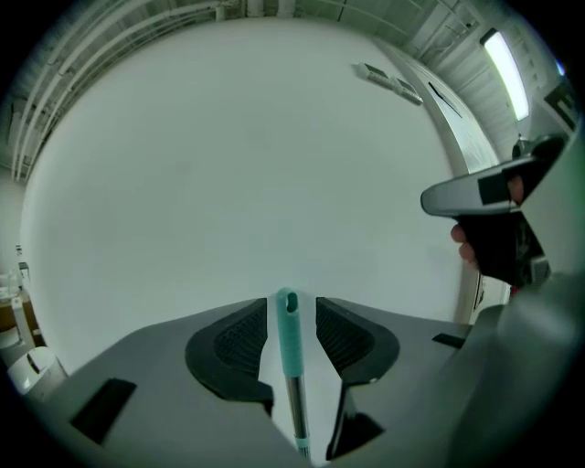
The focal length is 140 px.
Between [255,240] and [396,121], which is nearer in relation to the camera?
[255,240]

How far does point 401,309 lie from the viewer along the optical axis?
0.166 metres

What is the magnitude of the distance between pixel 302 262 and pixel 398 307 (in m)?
0.173

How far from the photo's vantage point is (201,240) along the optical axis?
0.140 meters

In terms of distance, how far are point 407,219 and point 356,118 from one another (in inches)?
7.40

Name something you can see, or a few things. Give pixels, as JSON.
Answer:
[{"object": "mop handle", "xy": [289, 340]}]

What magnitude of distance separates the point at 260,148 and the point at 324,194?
0.323 feet

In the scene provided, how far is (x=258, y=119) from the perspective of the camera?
0.159m

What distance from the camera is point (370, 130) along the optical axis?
0.183m

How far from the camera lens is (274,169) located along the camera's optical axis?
0.156 m

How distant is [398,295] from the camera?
0.167 meters

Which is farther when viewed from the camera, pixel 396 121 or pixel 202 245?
pixel 396 121

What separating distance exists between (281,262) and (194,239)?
0.341 ft

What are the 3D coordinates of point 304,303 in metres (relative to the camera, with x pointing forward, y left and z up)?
(0.148, -0.014, -0.082)

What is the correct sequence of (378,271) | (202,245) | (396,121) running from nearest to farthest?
(202,245) → (378,271) → (396,121)

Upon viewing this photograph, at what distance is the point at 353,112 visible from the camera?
0.183 metres

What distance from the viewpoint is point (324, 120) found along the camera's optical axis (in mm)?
173

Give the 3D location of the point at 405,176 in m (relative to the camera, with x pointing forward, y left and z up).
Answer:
(0.185, -0.189, 0.095)
